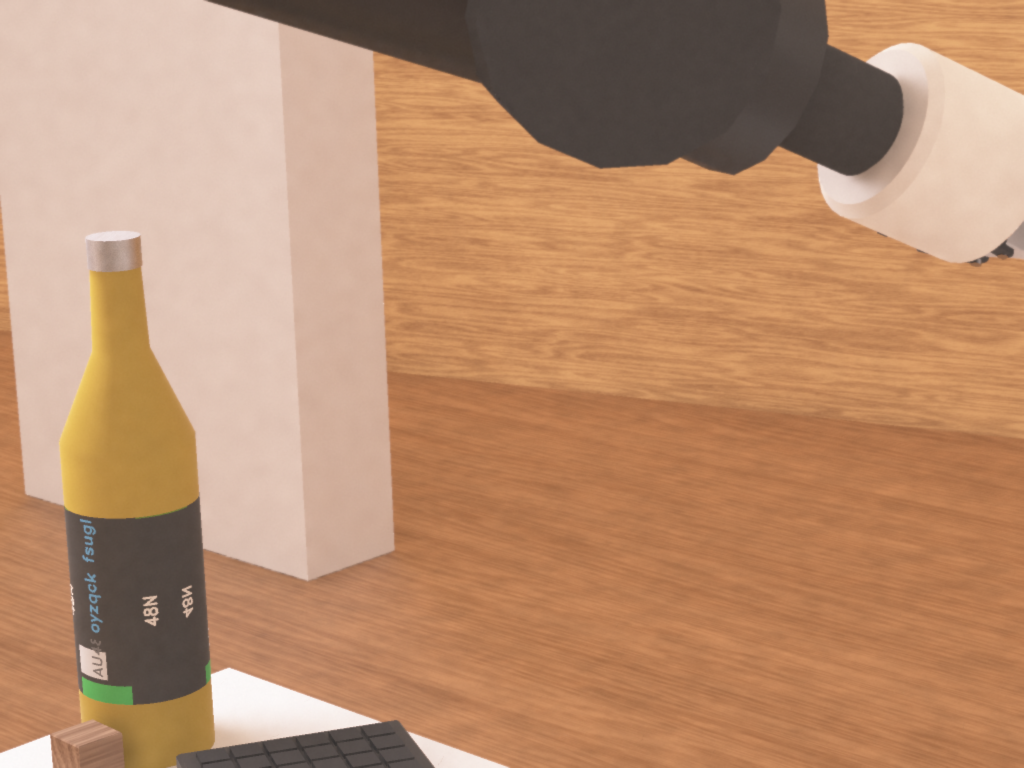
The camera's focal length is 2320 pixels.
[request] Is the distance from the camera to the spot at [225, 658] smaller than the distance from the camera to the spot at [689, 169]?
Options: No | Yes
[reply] Yes
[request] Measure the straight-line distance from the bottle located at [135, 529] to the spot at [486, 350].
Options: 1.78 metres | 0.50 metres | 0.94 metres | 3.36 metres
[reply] 3.36 metres
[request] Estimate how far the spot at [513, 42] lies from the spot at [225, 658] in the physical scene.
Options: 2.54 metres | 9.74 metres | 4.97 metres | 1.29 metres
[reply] 2.54 metres
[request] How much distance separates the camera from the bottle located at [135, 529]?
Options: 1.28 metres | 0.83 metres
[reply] 1.28 metres
